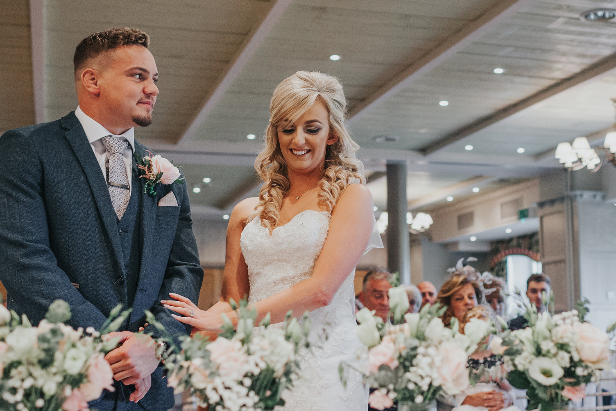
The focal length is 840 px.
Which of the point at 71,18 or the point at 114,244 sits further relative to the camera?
the point at 71,18

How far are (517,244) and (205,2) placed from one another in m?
12.0

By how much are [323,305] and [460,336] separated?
0.67m

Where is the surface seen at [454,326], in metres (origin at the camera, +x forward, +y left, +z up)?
(1.58, -0.28, -0.23)

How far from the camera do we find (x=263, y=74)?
826 centimetres

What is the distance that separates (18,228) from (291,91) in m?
0.78

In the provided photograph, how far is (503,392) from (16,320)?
3452mm

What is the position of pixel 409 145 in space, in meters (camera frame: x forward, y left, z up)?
(11.53, -1.40, 0.83)

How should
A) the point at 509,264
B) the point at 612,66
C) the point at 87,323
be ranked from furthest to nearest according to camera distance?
the point at 509,264
the point at 612,66
the point at 87,323

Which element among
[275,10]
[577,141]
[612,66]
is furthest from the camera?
[577,141]

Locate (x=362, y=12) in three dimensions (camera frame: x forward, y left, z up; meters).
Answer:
(6.62, -0.43, 1.53)

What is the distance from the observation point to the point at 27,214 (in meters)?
2.18

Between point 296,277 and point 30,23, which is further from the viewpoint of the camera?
point 30,23

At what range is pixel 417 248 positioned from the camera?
19.1 metres

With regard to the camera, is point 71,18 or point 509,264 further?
point 509,264

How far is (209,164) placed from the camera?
12.3 m

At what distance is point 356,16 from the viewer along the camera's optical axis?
670 centimetres

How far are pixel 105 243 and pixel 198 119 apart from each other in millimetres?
7517

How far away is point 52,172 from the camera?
88.0 inches

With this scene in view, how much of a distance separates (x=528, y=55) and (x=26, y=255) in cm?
631

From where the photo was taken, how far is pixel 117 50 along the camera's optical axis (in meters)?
2.36

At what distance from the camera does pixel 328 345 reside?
2.34 metres

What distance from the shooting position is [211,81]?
27.9 feet
